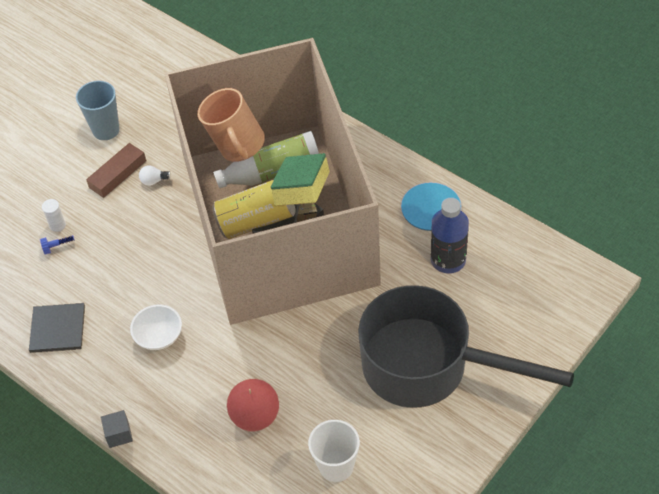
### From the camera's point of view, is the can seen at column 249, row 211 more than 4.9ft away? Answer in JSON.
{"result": true}

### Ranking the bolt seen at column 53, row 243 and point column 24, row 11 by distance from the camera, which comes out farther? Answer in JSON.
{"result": "point column 24, row 11"}

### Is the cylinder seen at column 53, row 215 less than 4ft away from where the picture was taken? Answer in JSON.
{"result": false}

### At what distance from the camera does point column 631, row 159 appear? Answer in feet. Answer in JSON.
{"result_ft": 10.2}

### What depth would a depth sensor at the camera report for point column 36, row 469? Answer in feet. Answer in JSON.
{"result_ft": 8.8}

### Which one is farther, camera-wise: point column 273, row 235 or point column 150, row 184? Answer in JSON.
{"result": "point column 150, row 184"}

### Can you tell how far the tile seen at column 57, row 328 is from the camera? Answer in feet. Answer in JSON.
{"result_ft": 6.6}

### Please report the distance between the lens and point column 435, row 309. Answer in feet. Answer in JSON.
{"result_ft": 6.4}

